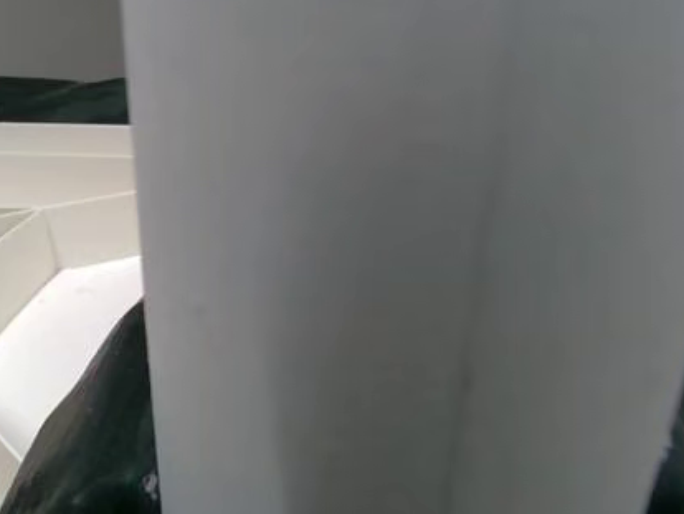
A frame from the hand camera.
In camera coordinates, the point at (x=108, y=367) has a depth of 6.4 cm.
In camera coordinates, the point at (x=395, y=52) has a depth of 4.4 cm.
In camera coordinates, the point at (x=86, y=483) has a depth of 5.7 cm.
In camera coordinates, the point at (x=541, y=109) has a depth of 4.6 cm.
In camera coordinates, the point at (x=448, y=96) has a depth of 4.5 cm.
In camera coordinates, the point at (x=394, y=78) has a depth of 4.5 cm.
